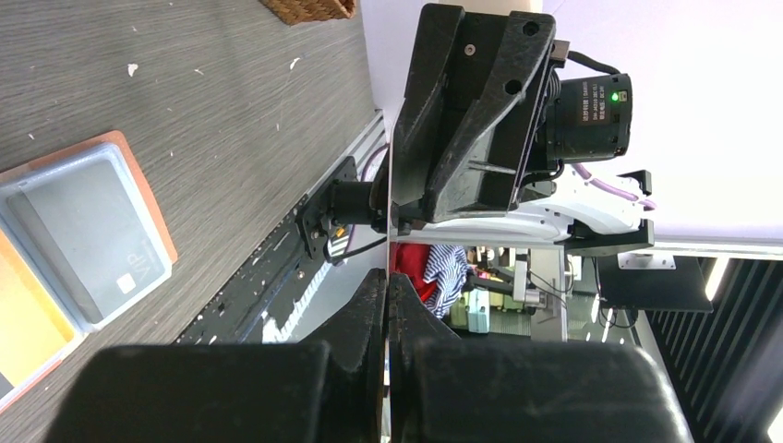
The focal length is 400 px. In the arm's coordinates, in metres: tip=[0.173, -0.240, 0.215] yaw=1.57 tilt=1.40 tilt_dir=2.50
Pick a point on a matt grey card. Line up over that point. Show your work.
Matt grey card: pixel (88, 245)
Where the gripper would land: (20, 262)
Gap right in the image ~ 0.028 m
Gap up in the image ~ 0.008 m
Image right, in the arm's axes = (cos(yaw), sin(yaw)) = (cos(1.57), sin(1.57)) = (0.001, 1.000)
Image up, in the arm's axes = (-sin(yaw), cos(yaw)) = (-1.000, 0.001)
Move = gap right * image right + gap up * image up = 0.028 * (0.001, 1.000) + 0.008 * (-1.000, 0.001) = (-0.008, 0.028) m
Target = tip + move = (0.173, -0.240) + (-0.008, 0.028) = (0.165, -0.212) m
Distance to move = sqrt((-0.008)**2 + 0.028**2) = 0.029 m
Already lined up (within 0.02 m)? 0.029 >= 0.02, so no
